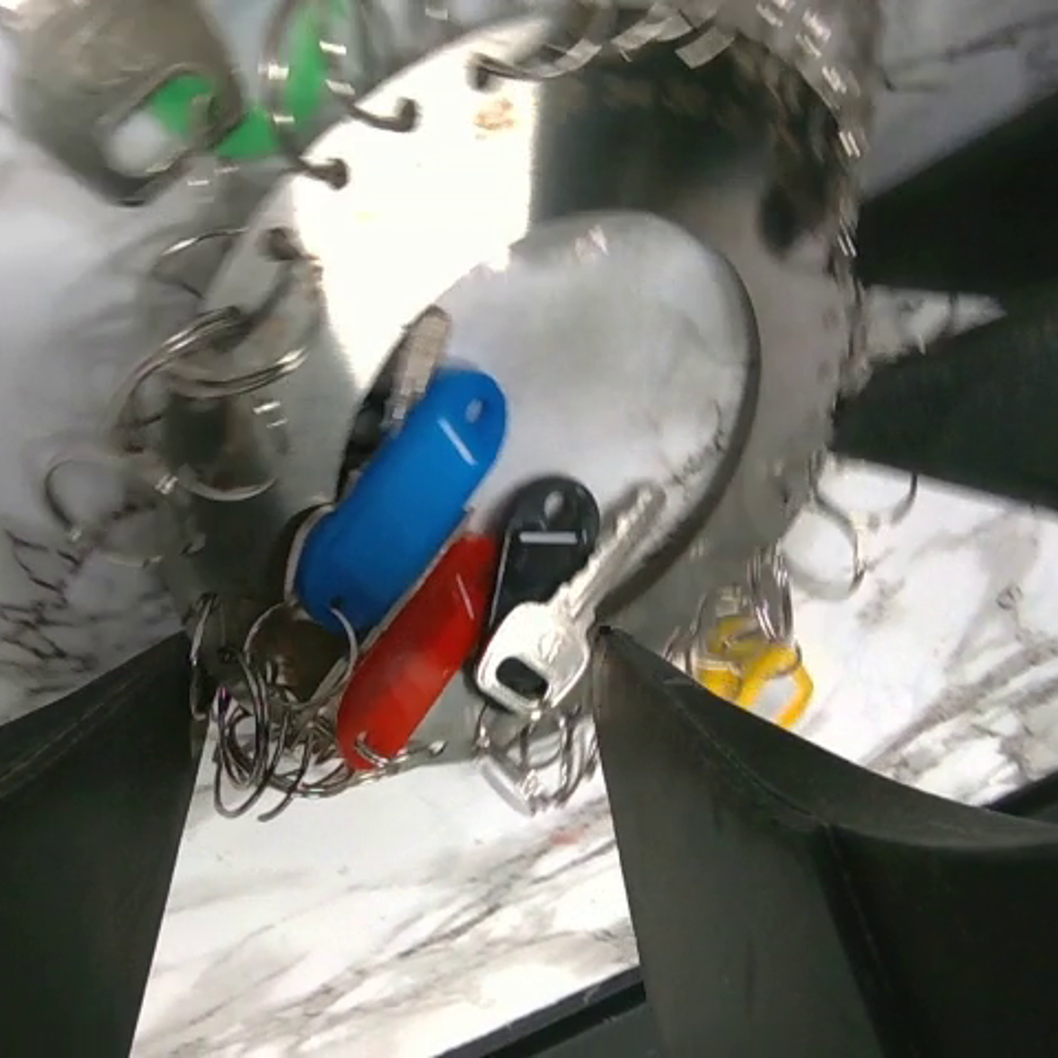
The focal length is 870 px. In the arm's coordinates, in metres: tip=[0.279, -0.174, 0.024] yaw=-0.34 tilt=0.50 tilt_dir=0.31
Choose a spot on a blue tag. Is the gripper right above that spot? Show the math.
Blue tag: pixel (364, 556)
Going straight down, the gripper lands at: (394, 648)
Offset right in the picture: about -0.004 m
Offset up in the picture: about 0.019 m
Picture right, in the arm's axes = (cos(yaw), sin(yaw)) = (cos(-0.34), sin(-0.34)) = (0.943, -0.333)
Picture up, in the arm's axes = (-sin(yaw), cos(yaw)) = (0.333, 0.943)
Move = offset right * picture right + offset up * picture up = -0.004 * (0.943, -0.333) + 0.019 * (0.333, 0.943) = (0.003, 0.019) m
Goal = tip + move = (0.279, -0.174) + (0.003, 0.019) = (0.282, -0.155) m
Distance to move = sqrt(0.003^2 + 0.019^2) = 0.019 m
Lined up (within 0.02 m)? 0.019 < 0.02, so yes
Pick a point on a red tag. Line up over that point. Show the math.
Red tag: pixel (428, 644)
Going straight down, the gripper lands at: (394, 648)
Offset right in the picture: about 0.006 m
Offset up in the picture: about -0.001 m
Picture right, in the arm's axes = (cos(yaw), sin(yaw)) = (cos(-0.34), sin(-0.34)) = (0.943, -0.333)
Picture up, in the arm's axes = (-sin(yaw), cos(yaw)) = (0.333, 0.943)
Move = offset right * picture right + offset up * picture up = 0.006 * (0.943, -0.333) + (-0.001) * (0.333, 0.943) = (0.005, -0.003) m
Goal = tip + move = (0.279, -0.174) + (0.005, -0.003) = (0.284, -0.177) m
Distance to move = sqrt(0.005^2 + (-0.003)^2) = 0.006 m
Lined up to begin with (within 0.02 m)? 0.006 < 0.02, so yes
